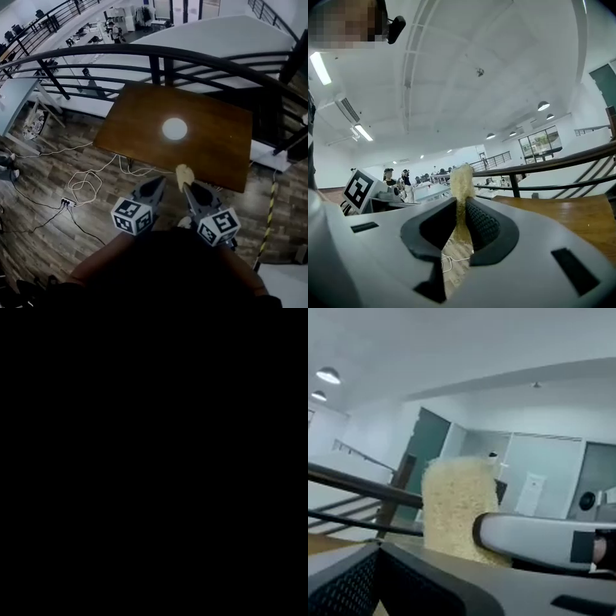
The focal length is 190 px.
Could you estimate how far pixel (463, 435) is from the camera? [m] Answer in a sentence.
It's about 4.7 meters away.
Now find how far pixel (328, 431) is from pixel (469, 378). [m] Answer in a sentence.
I get 5.3 meters.
Give the depth of pixel (328, 431) relative to the camera. [m] Answer in a sentence.
The depth is 5.2 meters.
Need depth of pixel (535, 490) from the camera. [m] Tell me briefly.
3.5 meters, roughly.
What depth would a depth sensor at the camera report for pixel (325, 429)? [m] Tell me briefly.
Around 5.1 meters.
Pixel (364, 336) is how far from the camera? [m] Tell me briefly.
About 3.4 meters from the camera.
